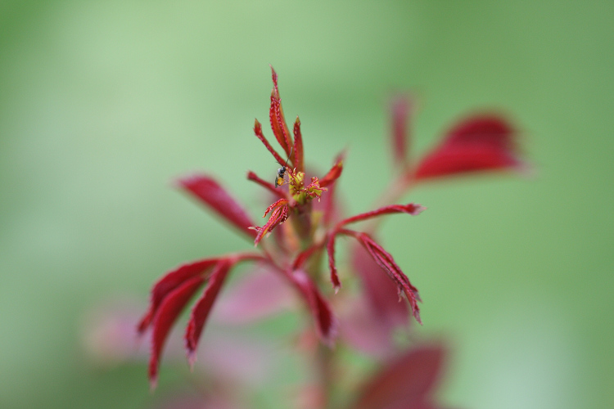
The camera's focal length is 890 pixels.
The narrow red leaflet near (169,320) sits 145 millimetres from the camera.
